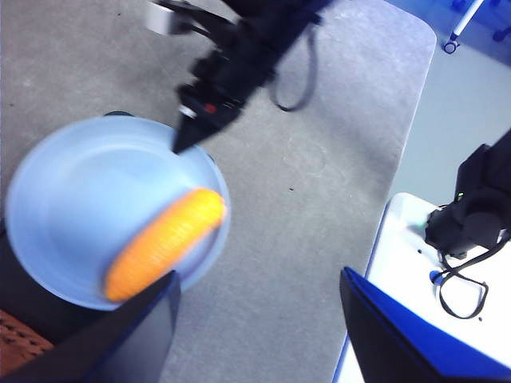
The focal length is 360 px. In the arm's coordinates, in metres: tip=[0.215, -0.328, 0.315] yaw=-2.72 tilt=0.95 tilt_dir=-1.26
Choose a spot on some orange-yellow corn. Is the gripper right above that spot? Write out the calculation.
Orange-yellow corn: pixel (190, 219)
Where the gripper would land: (219, 380)
Gap right in the image ~ -0.043 m
Gap up in the image ~ 0.140 m
Image right, in the arm's axes = (cos(yaw), sin(yaw)) = (cos(-2.72), sin(-2.72)) = (-0.912, -0.409)
Image up, in the arm's axes = (-sin(yaw), cos(yaw)) = (0.409, -0.912)
Move = gap right * image right + gap up * image up = -0.043 * (-0.912, -0.409) + 0.140 * (0.409, -0.912) = (0.096, -0.110) m
New position = tip + move = (0.215, -0.328) + (0.096, -0.110) = (0.311, -0.438) m
Length of the move = sqrt(0.096**2 + (-0.110)**2) = 0.146 m
Lined up (within 0.02 m)? 0.146 >= 0.02, so no
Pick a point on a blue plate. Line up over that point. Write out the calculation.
Blue plate: pixel (98, 179)
Where the gripper would land: (219, 380)
Gap right in the image ~ -0.143 m
Gap up in the image ~ 0.182 m
Image right, in the arm's axes = (cos(yaw), sin(yaw)) = (cos(-2.72), sin(-2.72)) = (-0.912, -0.409)
Image up, in the arm's axes = (-sin(yaw), cos(yaw)) = (0.409, -0.912)
Move = gap right * image right + gap up * image up = -0.143 * (-0.912, -0.409) + 0.182 * (0.409, -0.912) = (0.205, -0.107) m
New position = tip + move = (0.215, -0.328) + (0.205, -0.107) = (0.420, -0.435) m
Length of the move = sqrt(0.205**2 + (-0.107)**2) = 0.231 m
Lined up to begin with (within 0.02 m)? 0.231 >= 0.02, so no
